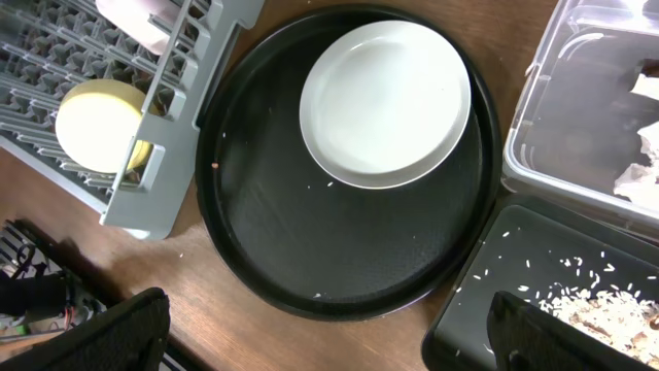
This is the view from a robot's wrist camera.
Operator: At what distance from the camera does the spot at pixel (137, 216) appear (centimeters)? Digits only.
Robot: 41.2
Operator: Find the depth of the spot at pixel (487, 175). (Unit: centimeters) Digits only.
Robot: 33.4
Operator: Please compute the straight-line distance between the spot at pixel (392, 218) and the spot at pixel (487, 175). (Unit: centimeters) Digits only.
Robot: 10.6
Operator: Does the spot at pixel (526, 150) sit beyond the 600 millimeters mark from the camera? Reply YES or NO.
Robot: NO
